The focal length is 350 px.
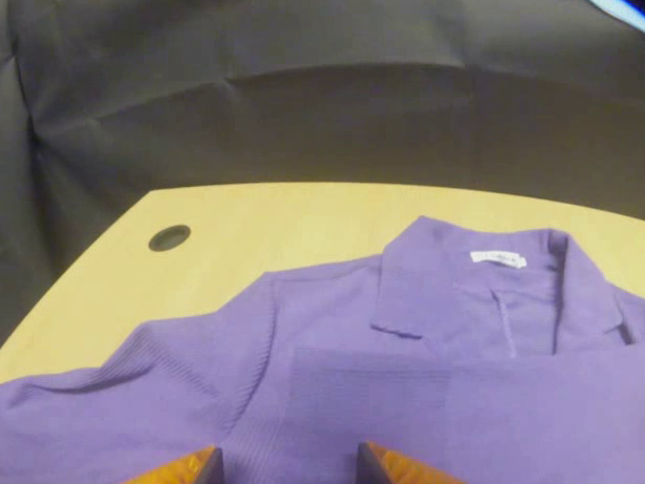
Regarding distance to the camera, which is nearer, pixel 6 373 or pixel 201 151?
pixel 6 373

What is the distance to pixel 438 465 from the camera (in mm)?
135

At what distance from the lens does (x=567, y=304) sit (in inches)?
8.37

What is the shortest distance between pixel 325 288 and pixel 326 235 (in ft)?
0.308

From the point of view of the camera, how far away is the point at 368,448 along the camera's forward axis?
12.4 centimetres

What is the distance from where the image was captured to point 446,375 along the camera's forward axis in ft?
0.609

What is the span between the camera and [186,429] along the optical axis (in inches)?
6.39

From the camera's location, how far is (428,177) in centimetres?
42.4

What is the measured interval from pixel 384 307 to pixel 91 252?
0.385 m

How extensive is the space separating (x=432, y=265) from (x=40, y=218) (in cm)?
98.9

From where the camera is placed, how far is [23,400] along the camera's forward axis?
0.167 metres

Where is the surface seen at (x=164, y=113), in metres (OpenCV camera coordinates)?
(-0.240, -0.243, 0.464)

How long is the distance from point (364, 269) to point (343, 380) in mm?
119

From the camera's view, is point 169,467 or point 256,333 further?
point 256,333

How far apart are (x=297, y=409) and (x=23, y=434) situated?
0.223 metres

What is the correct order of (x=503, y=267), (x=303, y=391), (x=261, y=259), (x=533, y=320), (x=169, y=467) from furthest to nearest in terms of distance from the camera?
(x=261, y=259)
(x=503, y=267)
(x=533, y=320)
(x=303, y=391)
(x=169, y=467)

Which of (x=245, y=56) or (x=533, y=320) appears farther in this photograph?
(x=245, y=56)

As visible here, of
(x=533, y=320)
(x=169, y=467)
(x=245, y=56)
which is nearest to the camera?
(x=169, y=467)

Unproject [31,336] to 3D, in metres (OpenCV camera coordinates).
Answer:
(-0.315, 0.100, 0.253)

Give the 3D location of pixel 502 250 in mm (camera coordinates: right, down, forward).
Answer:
(168, 2, 285)

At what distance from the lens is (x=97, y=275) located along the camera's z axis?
333 millimetres

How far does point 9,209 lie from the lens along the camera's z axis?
2.037 feet

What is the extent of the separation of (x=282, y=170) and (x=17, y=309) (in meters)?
0.963
